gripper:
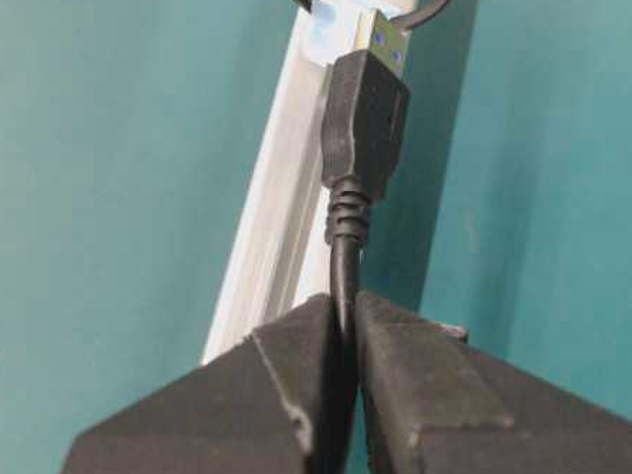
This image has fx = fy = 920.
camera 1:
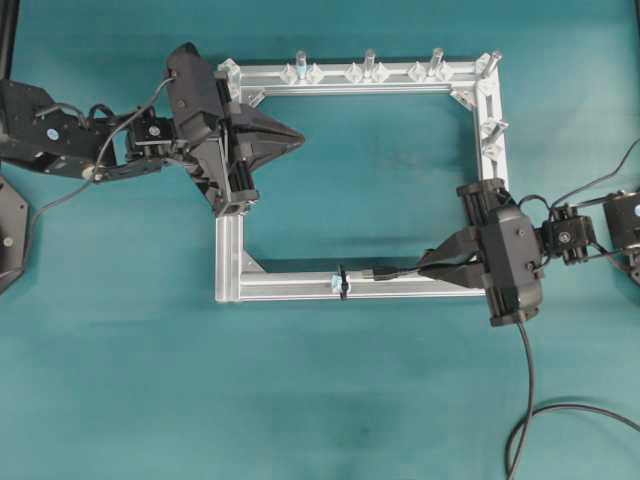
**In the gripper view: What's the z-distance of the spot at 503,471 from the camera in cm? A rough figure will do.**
9 cm

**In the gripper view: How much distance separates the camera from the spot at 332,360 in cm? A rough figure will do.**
13 cm

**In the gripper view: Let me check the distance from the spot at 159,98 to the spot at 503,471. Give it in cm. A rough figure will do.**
19 cm

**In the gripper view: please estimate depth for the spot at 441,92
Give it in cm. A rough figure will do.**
27 cm

